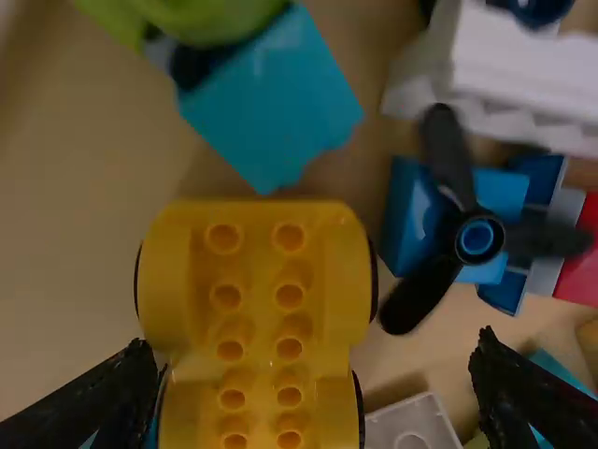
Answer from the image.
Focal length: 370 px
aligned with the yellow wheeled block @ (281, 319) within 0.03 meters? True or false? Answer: true
